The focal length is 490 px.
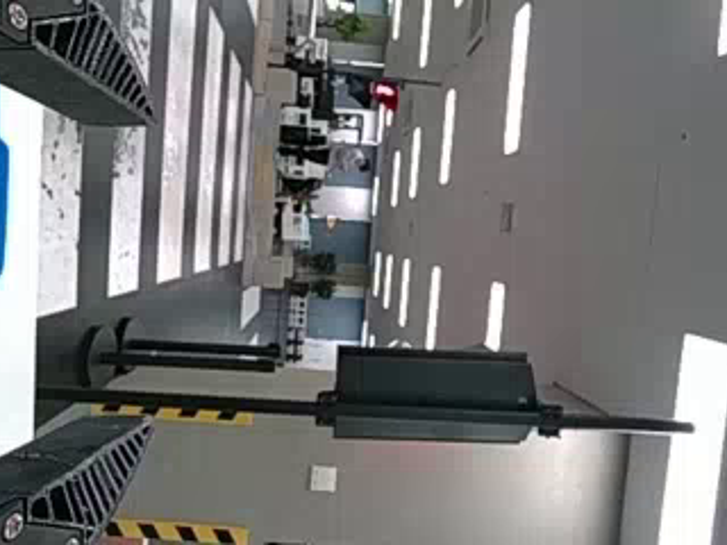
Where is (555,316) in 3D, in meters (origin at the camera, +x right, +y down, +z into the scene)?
(1.272, 0.295, 3.338)

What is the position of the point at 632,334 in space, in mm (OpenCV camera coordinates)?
(1355, 316, 2545)

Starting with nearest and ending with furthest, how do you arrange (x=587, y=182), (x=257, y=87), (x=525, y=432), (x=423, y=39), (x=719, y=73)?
(x=525, y=432), (x=719, y=73), (x=587, y=182), (x=257, y=87), (x=423, y=39)

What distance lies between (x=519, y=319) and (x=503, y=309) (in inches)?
13.03

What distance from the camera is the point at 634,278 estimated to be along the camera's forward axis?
8.400 feet

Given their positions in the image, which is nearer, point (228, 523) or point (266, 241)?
point (228, 523)

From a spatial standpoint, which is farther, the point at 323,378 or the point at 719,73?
the point at 323,378

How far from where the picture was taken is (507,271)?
4205 millimetres

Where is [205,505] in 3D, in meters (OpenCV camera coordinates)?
(-0.757, 1.118, 2.312)

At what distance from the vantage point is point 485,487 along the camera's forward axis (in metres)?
2.42

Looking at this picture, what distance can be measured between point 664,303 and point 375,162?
903.0 centimetres

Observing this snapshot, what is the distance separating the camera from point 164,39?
2971mm

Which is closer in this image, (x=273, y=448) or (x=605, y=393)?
(x=273, y=448)

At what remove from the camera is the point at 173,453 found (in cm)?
229.0

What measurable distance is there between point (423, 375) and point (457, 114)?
497.1 cm

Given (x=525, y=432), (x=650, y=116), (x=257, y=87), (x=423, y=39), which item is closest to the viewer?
(x=525, y=432)

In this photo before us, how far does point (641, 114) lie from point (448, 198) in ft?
11.96

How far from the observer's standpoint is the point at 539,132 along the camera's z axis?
3749 millimetres

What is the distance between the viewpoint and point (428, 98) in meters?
7.72

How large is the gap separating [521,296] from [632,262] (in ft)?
4.42

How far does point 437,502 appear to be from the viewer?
7.868 feet

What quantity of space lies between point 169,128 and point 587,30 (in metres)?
2.75

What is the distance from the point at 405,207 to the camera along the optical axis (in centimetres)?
901.0
